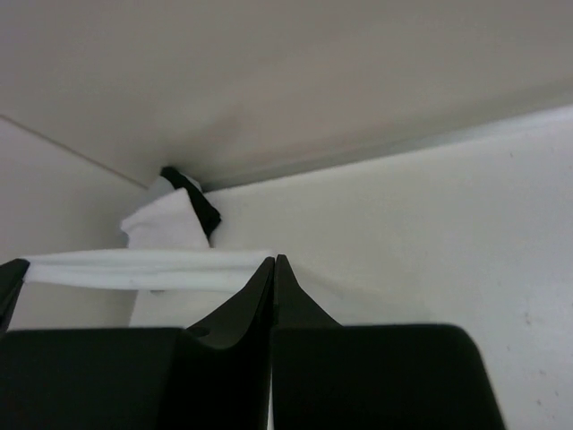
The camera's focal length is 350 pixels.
Operator: At what distance from the camera does the spot at pixel (550, 177) appear? Round it.
Robot: 42 cm
Operator: Range to the spot at pixel (401, 95)? Round it.
Robot: 46 cm
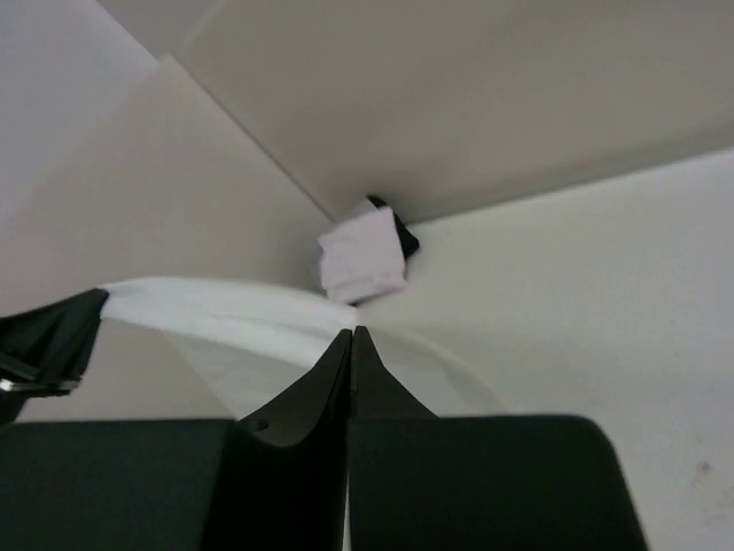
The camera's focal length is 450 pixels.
Operator: At what distance from the camera does the spot at pixel (311, 223) appear? Round it.
Robot: 112 cm
Operator: Range to the spot at pixel (140, 367)? Round it.
Robot: 81 cm
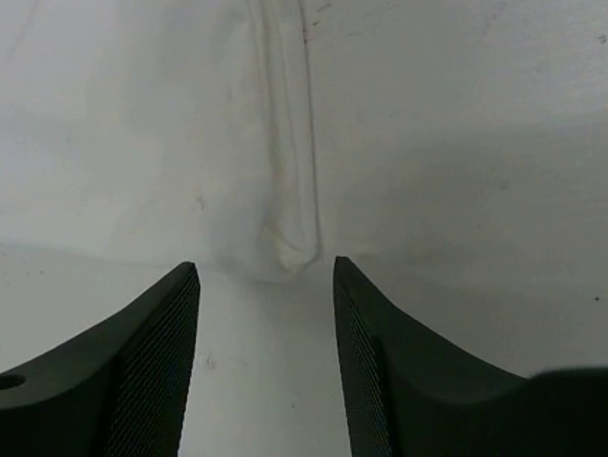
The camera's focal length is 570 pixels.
Operator: At what distance from the camera does the spot at pixel (456, 9) appear? Round it.
Robot: 13 cm
Operator: Range to the spot at pixel (195, 186)? Round it.
Robot: 18 cm
